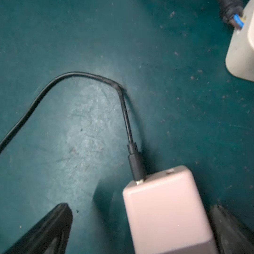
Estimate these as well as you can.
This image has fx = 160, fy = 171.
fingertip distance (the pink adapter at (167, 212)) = 2.0 cm
